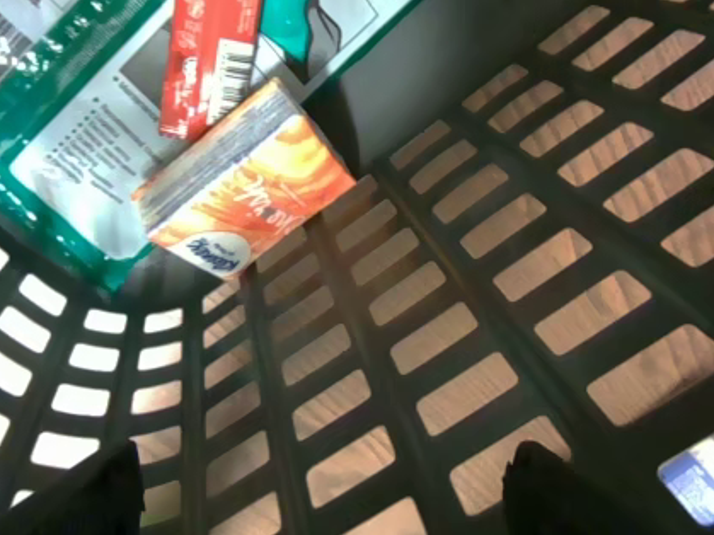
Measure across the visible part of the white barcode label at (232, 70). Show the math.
Real size ~ 2.7 cm
Opposite edges: (226, 115), (237, 41)
Apparent size = sqrt((237 - 226)**2 + (115 - 41)**2) = 75 px
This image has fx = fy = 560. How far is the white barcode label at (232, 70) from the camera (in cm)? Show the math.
Distance = focal length * real size / apparent size = 560 * 2.7 / 75 = 20.2 cm
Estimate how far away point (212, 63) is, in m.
0.200
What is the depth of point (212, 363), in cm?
20.9
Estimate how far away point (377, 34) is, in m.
0.215
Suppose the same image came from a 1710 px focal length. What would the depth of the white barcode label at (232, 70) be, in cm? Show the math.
Distance = focal length * real size / apparent size = 1710 * 2.7 / 75 = 61.6 cm
